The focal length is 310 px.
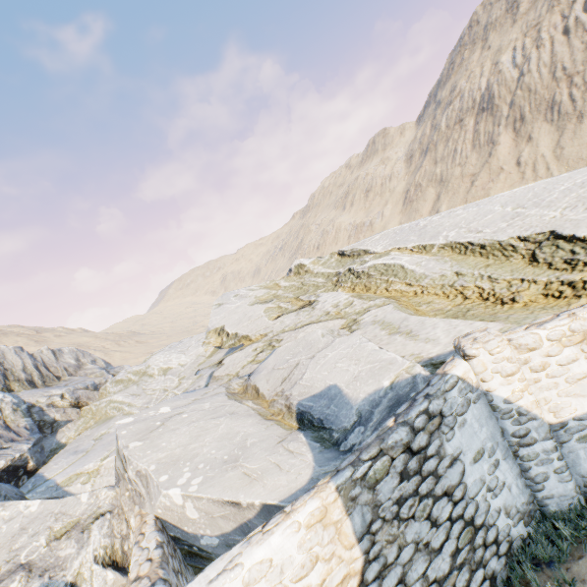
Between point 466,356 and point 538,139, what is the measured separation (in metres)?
44.0

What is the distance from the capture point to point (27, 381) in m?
20.5

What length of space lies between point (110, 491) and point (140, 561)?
2833mm

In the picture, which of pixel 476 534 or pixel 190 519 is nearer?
pixel 476 534

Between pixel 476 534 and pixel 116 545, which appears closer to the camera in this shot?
pixel 476 534

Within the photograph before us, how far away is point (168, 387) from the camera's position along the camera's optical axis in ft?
40.7

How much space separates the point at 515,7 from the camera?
51.9m

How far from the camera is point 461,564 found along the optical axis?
14.9 feet

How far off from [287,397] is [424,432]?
10.3 feet

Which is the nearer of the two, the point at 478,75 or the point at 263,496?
the point at 263,496

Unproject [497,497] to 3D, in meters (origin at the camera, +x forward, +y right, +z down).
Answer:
(5.01, 3.25, 3.24)

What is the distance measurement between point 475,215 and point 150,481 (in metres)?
12.0

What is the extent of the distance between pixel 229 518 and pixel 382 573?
8.16 feet

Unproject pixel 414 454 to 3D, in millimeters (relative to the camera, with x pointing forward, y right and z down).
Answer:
(4541, 1750, 2320)

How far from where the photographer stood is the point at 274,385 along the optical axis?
25.0 feet

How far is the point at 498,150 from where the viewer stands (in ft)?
132

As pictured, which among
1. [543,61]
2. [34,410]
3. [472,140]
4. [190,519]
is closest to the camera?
[190,519]

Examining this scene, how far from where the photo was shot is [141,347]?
196ft

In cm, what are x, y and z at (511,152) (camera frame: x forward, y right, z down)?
(3841, 2732, -1760)

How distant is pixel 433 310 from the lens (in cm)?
944

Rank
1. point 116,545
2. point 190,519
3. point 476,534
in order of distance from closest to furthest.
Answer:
point 476,534 < point 190,519 < point 116,545

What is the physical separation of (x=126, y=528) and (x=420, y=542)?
5.61 m

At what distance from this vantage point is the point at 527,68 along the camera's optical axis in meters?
40.8
